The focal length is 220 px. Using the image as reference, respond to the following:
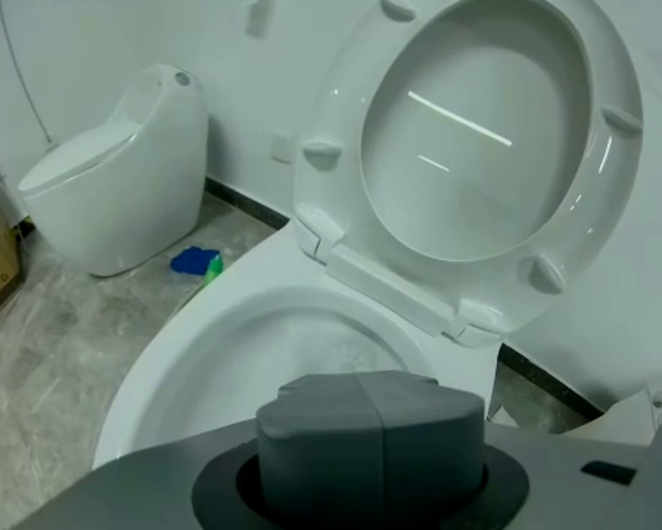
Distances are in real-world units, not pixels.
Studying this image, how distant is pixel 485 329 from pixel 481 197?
6.24 inches

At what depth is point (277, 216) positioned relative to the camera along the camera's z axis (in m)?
0.90

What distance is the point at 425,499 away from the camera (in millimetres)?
52

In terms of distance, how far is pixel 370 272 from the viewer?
0.27 metres

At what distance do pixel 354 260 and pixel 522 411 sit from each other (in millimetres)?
894

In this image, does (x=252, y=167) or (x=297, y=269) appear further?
(x=252, y=167)

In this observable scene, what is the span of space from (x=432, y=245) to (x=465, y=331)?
113 mm

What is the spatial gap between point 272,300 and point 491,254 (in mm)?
258

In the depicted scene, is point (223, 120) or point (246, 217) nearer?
point (223, 120)

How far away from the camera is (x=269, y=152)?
0.76m

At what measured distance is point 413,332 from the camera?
0.26m

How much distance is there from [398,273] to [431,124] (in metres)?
0.18

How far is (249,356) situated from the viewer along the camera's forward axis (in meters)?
0.32

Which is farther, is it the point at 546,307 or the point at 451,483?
the point at 546,307

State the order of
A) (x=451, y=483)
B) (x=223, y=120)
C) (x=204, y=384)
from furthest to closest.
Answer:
(x=223, y=120)
(x=204, y=384)
(x=451, y=483)

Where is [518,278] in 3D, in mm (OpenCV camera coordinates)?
(205, 9, 196)

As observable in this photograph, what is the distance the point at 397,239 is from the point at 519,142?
180mm

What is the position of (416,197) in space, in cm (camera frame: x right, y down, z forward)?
(10.2, -8.5, 25.7)

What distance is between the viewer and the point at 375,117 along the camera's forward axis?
22.2 centimetres

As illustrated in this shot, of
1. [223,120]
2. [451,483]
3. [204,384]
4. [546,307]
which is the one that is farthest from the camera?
[223,120]

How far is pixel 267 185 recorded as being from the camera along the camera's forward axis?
0.84m

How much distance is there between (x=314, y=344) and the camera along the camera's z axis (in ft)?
1.21

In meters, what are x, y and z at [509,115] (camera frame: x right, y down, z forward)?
(0.188, -0.174, 0.182)
